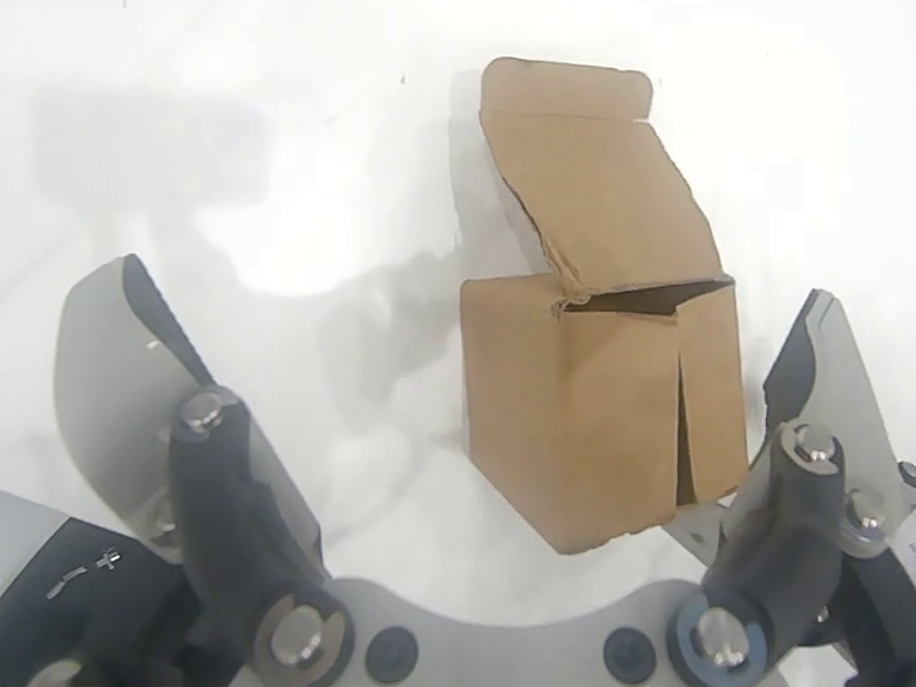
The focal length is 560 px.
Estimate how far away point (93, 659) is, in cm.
6.7
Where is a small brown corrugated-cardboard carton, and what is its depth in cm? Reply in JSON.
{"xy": [605, 389], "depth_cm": 18.2}
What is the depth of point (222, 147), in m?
0.200
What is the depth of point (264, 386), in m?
0.209
